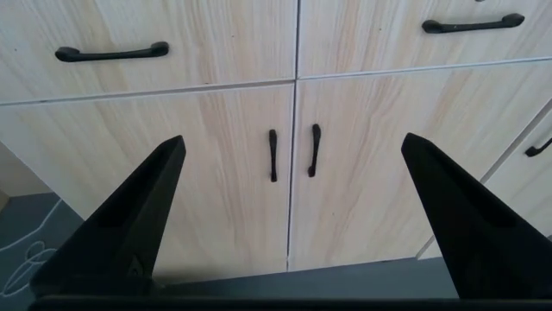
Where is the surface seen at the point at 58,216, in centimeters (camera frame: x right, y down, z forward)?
(-86.5, 24.1, 111.9)

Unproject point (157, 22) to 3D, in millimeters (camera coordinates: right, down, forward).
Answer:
(-137, -157, 327)

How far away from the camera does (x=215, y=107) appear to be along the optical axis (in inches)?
17.30

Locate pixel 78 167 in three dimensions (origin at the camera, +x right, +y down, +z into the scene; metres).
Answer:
(-0.363, 0.020, 0.518)

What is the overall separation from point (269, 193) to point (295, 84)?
0.981ft

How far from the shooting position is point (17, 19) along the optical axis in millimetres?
306

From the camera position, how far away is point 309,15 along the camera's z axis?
0.348m

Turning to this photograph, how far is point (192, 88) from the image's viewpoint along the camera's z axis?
15.99 inches

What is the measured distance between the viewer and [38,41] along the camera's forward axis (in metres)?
0.326

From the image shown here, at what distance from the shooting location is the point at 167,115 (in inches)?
17.26

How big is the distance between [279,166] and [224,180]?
0.123 meters

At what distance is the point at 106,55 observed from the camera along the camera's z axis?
335 mm

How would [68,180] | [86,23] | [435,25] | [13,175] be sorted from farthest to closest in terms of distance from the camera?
1. [13,175]
2. [68,180]
3. [435,25]
4. [86,23]

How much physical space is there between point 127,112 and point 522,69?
65.8 centimetres

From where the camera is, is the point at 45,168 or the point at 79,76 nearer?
the point at 79,76

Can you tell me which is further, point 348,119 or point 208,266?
point 208,266

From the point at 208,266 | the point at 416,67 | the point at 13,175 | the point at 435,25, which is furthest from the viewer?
the point at 13,175

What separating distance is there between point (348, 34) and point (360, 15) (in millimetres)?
27

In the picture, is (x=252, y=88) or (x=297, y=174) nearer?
(x=252, y=88)

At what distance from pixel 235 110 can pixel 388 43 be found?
246mm

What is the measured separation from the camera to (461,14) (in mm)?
386

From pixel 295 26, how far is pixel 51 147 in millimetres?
441

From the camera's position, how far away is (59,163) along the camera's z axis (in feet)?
1.651
